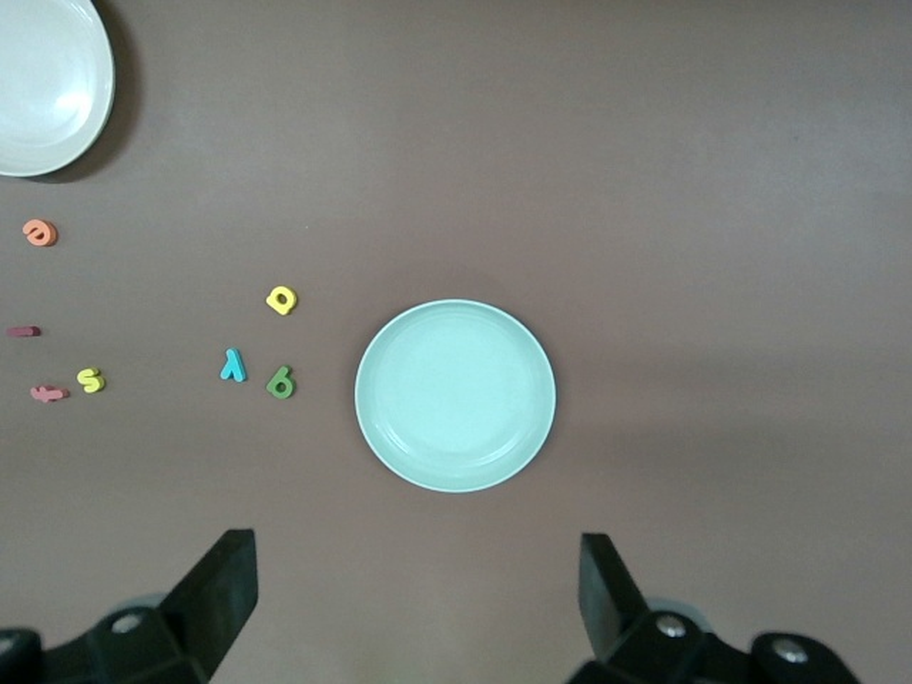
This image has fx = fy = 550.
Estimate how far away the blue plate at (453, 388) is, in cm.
54.2
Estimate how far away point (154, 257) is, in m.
0.55
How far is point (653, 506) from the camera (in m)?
0.59
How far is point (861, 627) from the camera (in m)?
0.61
